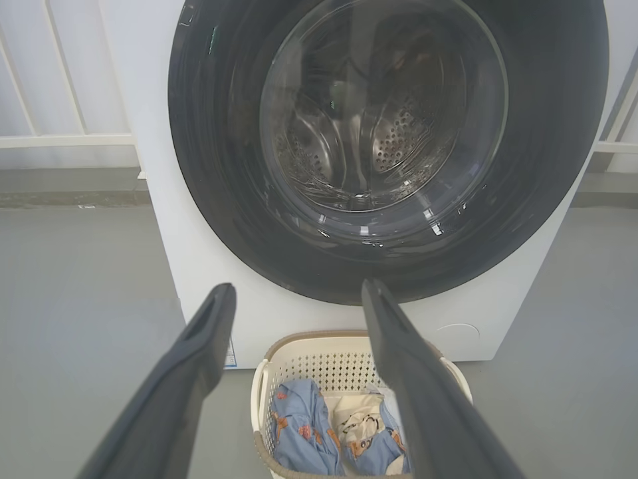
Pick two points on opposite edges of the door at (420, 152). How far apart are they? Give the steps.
True span ≈ 46.2 cm
Endpoints: (176, 152), (588, 152)
Span in the image = 588 - 176 = 412 px
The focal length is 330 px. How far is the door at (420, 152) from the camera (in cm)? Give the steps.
Depth = focal length × true span / span in the image = 330 × 46.2 / 412 = 37.0 cm
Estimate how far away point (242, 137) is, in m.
0.383
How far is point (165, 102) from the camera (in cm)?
37.0
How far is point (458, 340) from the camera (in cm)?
58.9
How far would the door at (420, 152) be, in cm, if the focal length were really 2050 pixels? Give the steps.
Depth = focal length × true span / span in the image = 2050 × 46.2 / 412 = 229.9 cm
